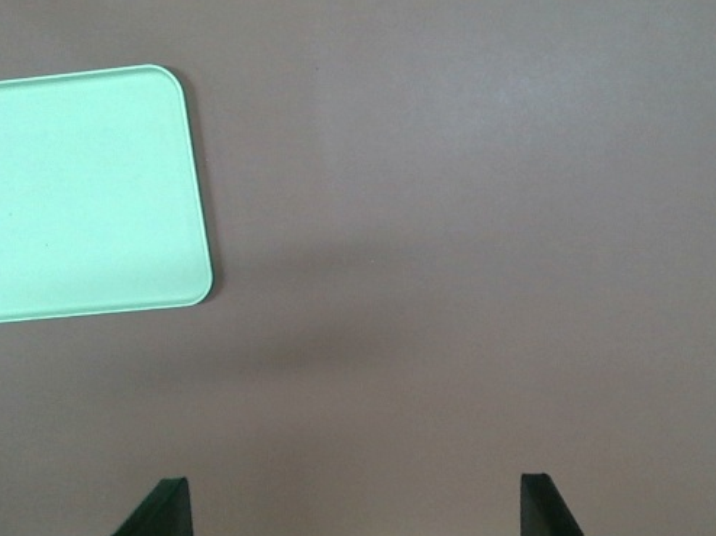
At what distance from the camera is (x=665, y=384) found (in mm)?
629

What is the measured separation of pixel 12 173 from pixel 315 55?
0.37m

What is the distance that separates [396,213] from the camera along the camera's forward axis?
0.62 meters

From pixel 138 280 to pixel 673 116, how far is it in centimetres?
62.0

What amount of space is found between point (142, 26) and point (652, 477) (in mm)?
779

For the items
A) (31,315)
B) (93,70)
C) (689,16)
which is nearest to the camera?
(689,16)

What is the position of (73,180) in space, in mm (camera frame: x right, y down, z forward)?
(-319, -98, 649)

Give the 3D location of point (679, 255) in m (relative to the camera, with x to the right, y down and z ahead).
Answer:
(0.358, -0.014, 0.602)

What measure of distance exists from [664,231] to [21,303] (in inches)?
29.32

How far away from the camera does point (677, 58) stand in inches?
22.26

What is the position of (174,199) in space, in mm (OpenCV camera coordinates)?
(-204, -77, 643)

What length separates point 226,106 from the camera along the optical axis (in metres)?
0.62

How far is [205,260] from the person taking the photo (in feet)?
2.14

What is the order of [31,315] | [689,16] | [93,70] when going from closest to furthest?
1. [689,16]
2. [93,70]
3. [31,315]

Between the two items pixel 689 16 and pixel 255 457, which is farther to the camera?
pixel 255 457

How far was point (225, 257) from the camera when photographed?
2.139 ft

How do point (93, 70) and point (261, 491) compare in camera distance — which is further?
point (261, 491)

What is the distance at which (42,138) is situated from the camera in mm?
644

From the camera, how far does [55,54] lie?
0.63 meters

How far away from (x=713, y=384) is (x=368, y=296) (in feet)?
1.37

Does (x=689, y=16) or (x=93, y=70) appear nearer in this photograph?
(x=689, y=16)

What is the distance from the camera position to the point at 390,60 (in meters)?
0.59

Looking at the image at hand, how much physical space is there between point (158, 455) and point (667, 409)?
2.036ft
